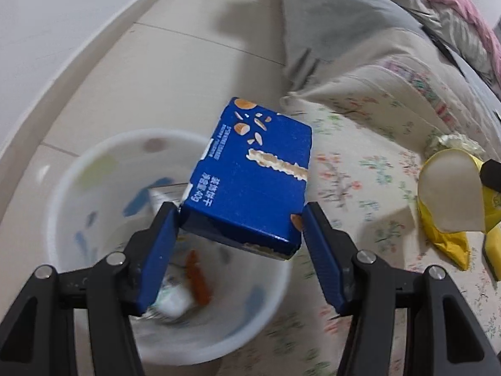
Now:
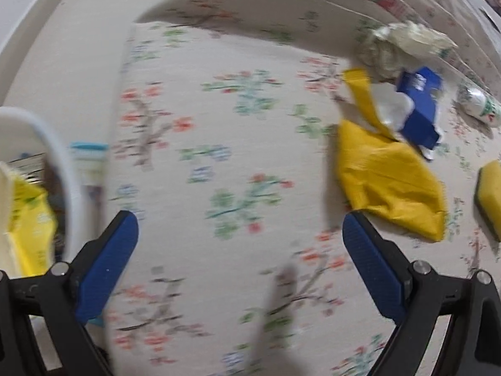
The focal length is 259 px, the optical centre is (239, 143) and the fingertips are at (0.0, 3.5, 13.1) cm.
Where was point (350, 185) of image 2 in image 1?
[430, 230]
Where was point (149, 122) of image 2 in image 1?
[339, 180]
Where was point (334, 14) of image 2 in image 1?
[421, 125]
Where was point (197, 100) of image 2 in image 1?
[359, 171]
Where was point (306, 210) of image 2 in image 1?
[411, 242]
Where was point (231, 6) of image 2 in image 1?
[370, 108]
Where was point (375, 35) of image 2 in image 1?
[439, 141]
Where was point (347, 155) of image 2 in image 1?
[428, 213]
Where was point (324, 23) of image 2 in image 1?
[414, 129]
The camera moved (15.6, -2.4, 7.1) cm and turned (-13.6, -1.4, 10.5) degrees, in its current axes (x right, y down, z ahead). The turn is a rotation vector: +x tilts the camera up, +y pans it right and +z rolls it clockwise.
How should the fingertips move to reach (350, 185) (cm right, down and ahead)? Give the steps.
Match in image 1: (430, 230)
Lens distortion: too large to triangulate
Depth ≈ 15.4 cm
Right of the camera ≈ 7.1 cm
Down from the camera ≈ 2.7 cm
Offset = (right, down, depth) − fingertips = (7.1, 2.7, 15.4) − (0.0, 3.5, 13.1) = (7.1, -0.8, 2.3) cm
If I closed now, would that point be between the fingertips? no
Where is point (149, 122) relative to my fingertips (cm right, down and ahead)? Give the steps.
Match in image 1: (339, 180)
Lens distortion: small
With the camera's turn undone = (339, 180) rotated by (13.6, 1.4, -10.5) degrees = (346, 99)
Disparity in x = 346 − 149 = 197 px
Pixels from centre = 346 − 239 = 107 px
Depth = (focal length × move right − pixels from centre × move ahead) ÷ disparity = (259 × 15.6 − 107 × 7.1) ÷ 197 = (4040.4 − 759.7) ÷ 197 = 3280.7 ÷ 197 = 16.7 cm
Right of the camera ≈ -6.1 cm
Down from the camera ≈ -1.4 cm
Offset = (right, down, depth) − fingertips = (-6.1, -1.4, 16.7) − (0.0, 3.5, 13.1) = (-6.1, -4.9, 3.6) cm
If I closed now, would that point be between the fingertips? no
